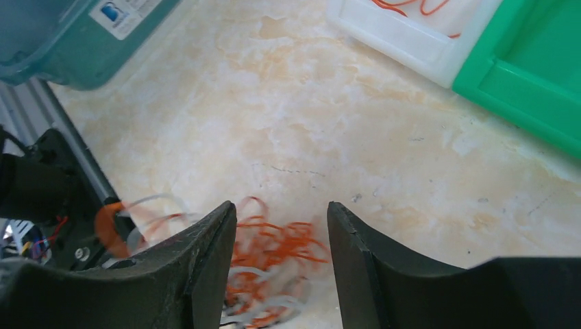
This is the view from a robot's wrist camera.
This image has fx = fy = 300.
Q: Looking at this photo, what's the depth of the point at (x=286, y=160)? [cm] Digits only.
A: 26.0
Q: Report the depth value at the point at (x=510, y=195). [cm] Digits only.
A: 19.6
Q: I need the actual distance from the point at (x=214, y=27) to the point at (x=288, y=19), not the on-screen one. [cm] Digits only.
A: 9.3
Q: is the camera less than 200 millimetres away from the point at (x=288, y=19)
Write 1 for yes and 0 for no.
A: 0
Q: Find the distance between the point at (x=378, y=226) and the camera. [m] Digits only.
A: 0.219
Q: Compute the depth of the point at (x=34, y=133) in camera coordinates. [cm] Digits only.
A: 40.2
